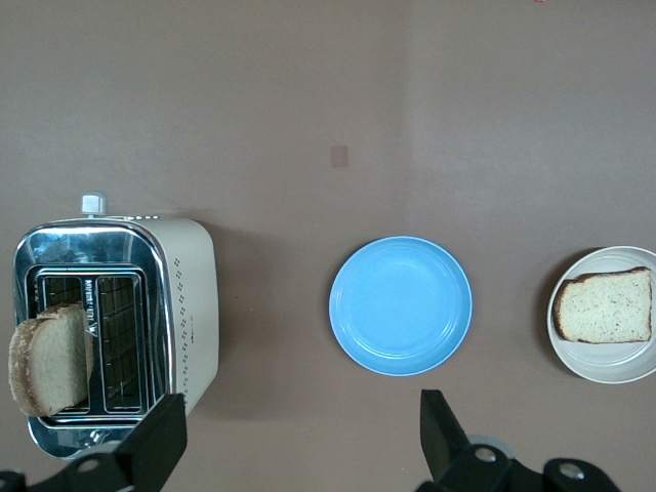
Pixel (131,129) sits 0.546 metres from the camera.
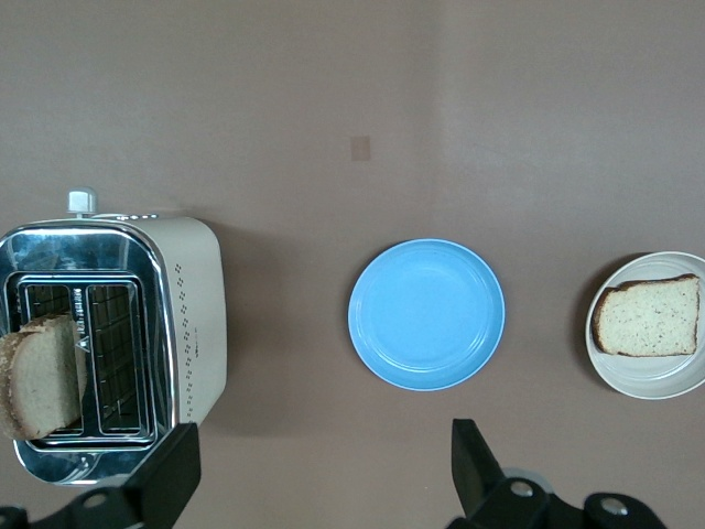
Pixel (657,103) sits 0.526 metres from the camera.
